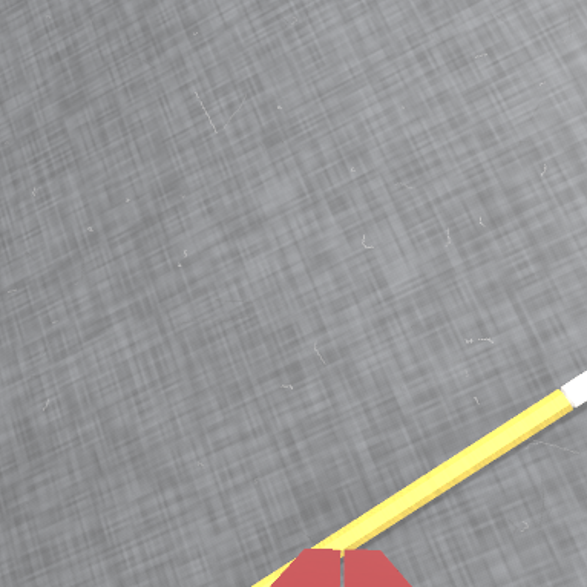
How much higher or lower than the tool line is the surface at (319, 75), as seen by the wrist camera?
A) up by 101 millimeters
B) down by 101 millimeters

A

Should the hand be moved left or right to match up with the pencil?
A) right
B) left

A

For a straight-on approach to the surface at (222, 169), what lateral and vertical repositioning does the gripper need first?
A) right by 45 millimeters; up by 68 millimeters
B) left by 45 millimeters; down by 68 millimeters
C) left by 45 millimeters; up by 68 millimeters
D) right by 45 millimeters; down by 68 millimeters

C

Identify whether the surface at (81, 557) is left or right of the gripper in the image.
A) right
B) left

B

